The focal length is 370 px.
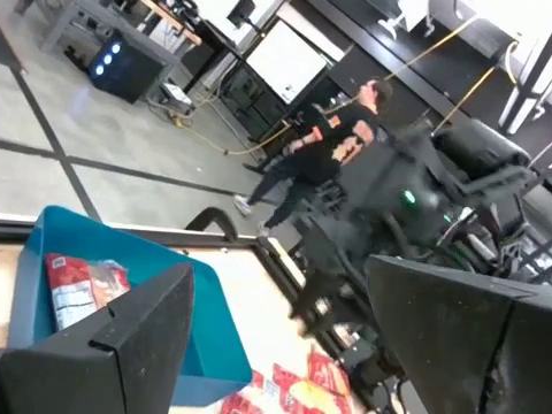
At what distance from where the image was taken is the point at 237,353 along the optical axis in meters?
0.475

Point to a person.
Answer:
[316, 155]

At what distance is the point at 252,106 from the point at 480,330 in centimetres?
387.9

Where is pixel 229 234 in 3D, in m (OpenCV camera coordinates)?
(-0.105, 0.060, 0.821)

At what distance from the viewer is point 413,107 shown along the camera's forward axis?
3.677 metres

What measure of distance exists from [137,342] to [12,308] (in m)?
0.380

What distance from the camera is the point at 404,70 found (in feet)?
12.155

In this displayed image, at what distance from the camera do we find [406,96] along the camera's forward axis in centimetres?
369.5

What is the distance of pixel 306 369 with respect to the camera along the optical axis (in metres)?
0.726

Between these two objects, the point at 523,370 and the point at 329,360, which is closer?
the point at 523,370

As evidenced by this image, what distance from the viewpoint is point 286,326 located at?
0.799 meters

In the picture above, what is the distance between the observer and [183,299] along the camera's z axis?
0.093 metres

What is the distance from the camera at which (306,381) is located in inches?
27.31

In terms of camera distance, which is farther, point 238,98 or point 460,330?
point 238,98

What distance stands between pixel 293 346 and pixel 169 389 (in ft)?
2.345

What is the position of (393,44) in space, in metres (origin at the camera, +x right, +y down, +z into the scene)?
(1.142, -1.592, 3.741)

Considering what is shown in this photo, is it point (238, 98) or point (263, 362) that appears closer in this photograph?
point (263, 362)

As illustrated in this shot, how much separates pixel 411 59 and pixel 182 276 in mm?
4114

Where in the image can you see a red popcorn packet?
(86,288)
